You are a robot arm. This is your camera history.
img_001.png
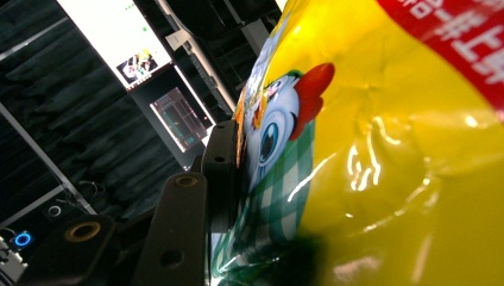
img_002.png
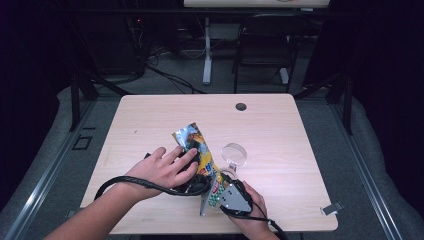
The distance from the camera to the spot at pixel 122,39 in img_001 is 1.56 m.
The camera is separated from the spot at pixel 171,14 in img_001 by 1.03 m.
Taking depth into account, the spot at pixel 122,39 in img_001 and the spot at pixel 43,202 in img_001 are 1.60 m apart.
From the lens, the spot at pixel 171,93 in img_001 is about 1.72 m away.
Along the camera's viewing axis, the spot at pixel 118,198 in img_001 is 2.29 m out.
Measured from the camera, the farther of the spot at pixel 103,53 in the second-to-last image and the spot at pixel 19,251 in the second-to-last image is the spot at pixel 19,251 in the second-to-last image.
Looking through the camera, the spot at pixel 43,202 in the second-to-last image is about 2.15 m away.
